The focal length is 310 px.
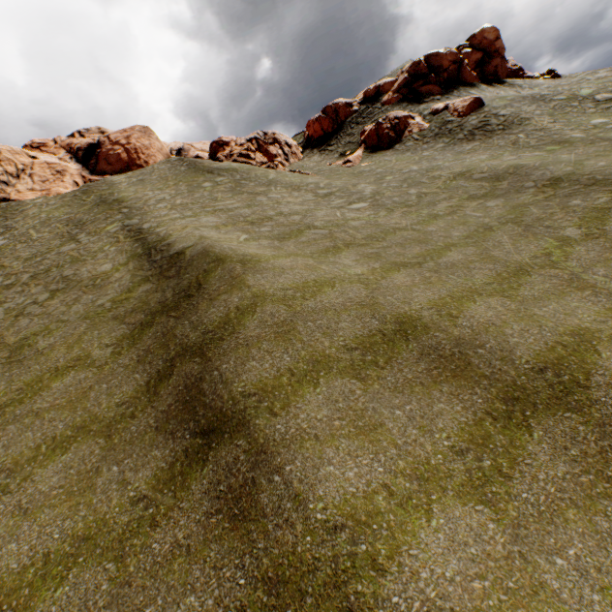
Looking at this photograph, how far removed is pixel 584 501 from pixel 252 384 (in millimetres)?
6816

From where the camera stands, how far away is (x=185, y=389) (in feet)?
27.4

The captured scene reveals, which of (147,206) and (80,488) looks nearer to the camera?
(80,488)

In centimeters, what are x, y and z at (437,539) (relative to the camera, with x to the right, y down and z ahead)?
(215, 384, 509)

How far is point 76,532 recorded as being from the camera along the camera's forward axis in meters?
6.38

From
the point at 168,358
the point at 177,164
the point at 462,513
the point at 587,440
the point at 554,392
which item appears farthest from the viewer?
the point at 177,164

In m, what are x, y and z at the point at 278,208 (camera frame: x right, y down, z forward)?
(-1.88, -6.58, 20.96)

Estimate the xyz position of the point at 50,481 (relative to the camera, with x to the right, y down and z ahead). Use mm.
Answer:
(-6135, 4225, 7422)

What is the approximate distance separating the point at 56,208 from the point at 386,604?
33.7 meters

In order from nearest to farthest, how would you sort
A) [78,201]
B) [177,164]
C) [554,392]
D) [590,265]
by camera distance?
[554,392] → [590,265] → [78,201] → [177,164]

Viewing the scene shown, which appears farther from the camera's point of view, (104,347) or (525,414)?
(104,347)

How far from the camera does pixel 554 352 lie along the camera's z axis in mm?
7804

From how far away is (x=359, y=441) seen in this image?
21.5 ft

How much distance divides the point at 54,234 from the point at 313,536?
25221 millimetres

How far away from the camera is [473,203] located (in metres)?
17.9

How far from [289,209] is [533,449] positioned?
18130 mm

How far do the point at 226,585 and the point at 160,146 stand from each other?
145ft

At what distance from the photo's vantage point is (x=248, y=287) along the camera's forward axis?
10.9m

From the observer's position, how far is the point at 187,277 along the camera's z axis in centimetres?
1279

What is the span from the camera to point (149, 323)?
11525mm

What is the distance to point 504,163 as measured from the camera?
70.0ft

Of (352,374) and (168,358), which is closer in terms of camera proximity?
(352,374)

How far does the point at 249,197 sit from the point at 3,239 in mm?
17505
